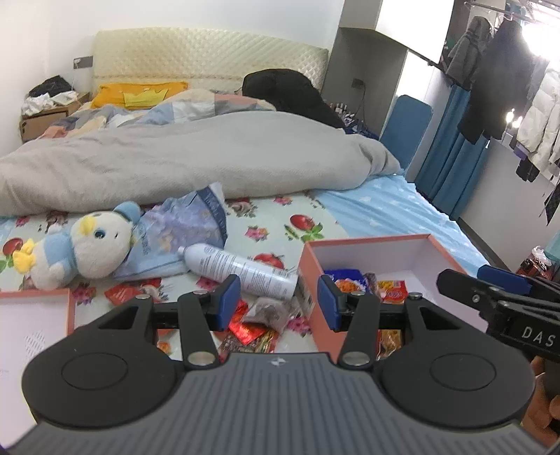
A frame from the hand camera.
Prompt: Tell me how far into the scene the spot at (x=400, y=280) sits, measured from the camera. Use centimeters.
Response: 57.4 centimeters.

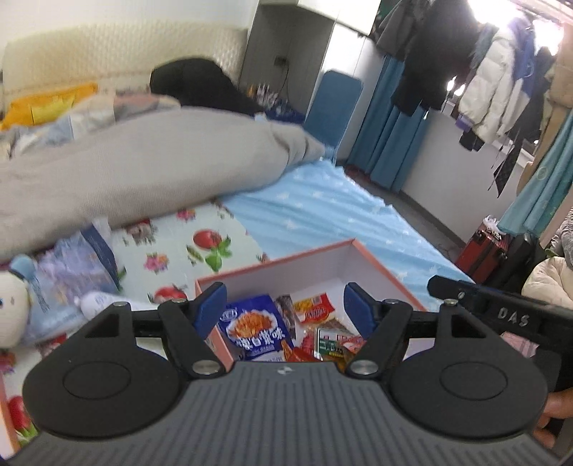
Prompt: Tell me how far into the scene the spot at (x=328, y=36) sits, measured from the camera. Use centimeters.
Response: 154.9 centimeters.

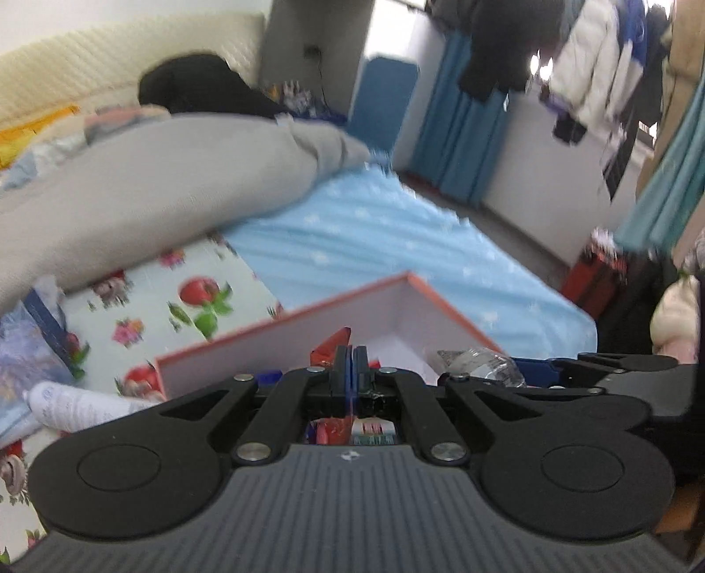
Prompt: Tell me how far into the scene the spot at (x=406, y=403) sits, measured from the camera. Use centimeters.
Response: 8.2 centimeters.

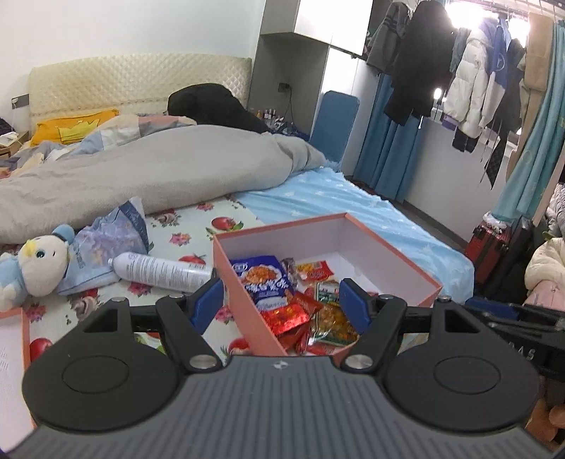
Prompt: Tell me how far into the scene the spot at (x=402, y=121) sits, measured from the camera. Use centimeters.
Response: 150.0 centimeters.

